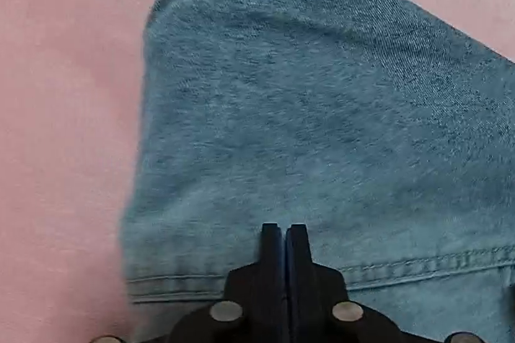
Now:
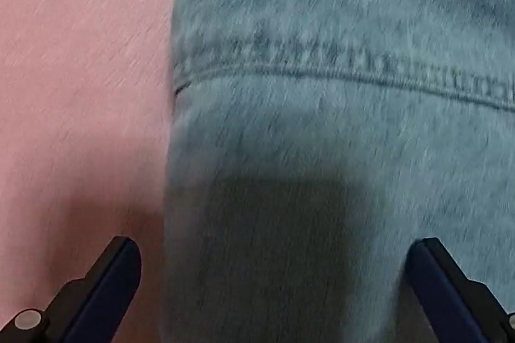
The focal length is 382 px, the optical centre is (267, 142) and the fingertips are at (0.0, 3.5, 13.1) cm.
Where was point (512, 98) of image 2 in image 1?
[435, 268]
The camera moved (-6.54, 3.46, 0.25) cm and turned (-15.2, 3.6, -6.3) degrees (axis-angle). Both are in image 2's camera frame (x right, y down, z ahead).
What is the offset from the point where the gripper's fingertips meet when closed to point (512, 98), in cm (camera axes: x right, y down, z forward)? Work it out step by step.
Same point in image 1: (435, 268)
Lens distortion: too large to triangulate
Depth ≈ 14.4 cm
Right of the camera ≈ 10.9 cm
Down from the camera ≈ -1.9 cm
From the fingertips = (right, down, depth) − fingertips = (10.9, -1.9, 14.4) − (0.0, 3.5, 13.1) = (10.9, -5.4, 1.3) cm
Between the fingers? no
